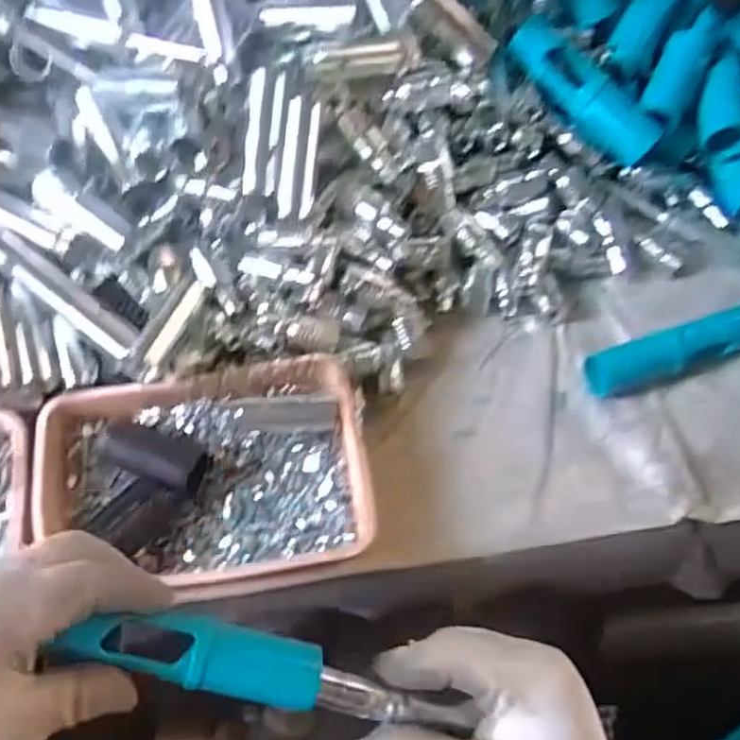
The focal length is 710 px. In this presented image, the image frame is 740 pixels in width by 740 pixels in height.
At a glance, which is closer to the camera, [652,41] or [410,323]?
[410,323]

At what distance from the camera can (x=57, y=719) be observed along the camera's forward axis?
0.835 feet

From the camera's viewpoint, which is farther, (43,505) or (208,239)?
(208,239)

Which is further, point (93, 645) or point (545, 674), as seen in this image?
point (545, 674)

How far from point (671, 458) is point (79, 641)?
0.387 metres

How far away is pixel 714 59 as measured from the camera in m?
0.567

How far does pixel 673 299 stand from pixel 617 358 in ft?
0.288

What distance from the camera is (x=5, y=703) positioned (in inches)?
9.61

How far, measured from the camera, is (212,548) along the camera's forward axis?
0.425 m

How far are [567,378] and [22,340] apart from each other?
369 mm

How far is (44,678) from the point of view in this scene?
0.844 ft

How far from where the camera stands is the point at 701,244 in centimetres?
56.4

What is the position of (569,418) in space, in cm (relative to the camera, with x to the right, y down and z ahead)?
(13.4, 3.9, 50.5)

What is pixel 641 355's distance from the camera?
0.505m

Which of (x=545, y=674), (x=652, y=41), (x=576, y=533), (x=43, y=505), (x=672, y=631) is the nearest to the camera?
(x=545, y=674)

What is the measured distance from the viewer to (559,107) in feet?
1.830

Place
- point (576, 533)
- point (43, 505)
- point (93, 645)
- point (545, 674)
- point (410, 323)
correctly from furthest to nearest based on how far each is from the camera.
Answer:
point (410, 323), point (576, 533), point (43, 505), point (545, 674), point (93, 645)

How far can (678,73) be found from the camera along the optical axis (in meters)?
0.558

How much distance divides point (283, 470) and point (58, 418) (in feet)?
0.498

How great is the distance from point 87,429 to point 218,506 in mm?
106

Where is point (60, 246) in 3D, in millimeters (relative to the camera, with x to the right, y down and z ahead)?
(-202, -75, 459)

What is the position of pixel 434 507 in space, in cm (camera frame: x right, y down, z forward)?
(4.1, 9.8, 47.5)

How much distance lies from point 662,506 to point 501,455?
0.105m
